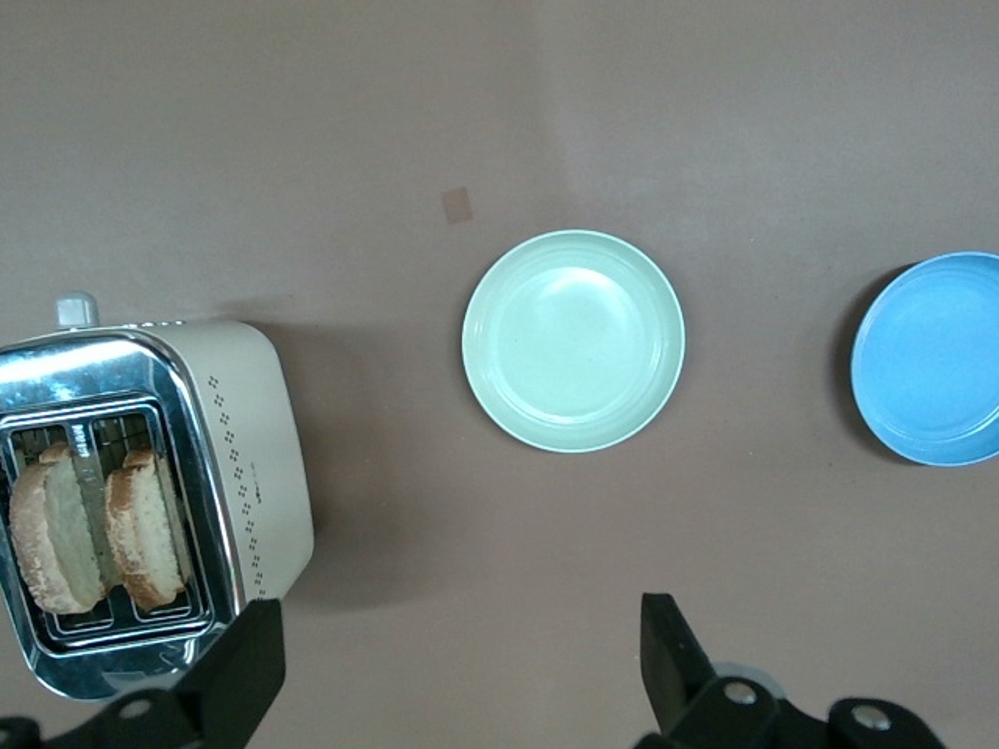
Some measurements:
- L/R offset from the fingertips to the mint-green plate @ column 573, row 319: right 7.3 cm
- TCP to the bread slice @ column 50, row 529 along tool axis: 18.4 cm
- fingertip-to-toaster displacement: left 19.2 cm, then up 3.6 cm, then forward 22.9 cm
- side offset from the gripper to the bread slice @ column 50, row 529: left 25.6 cm
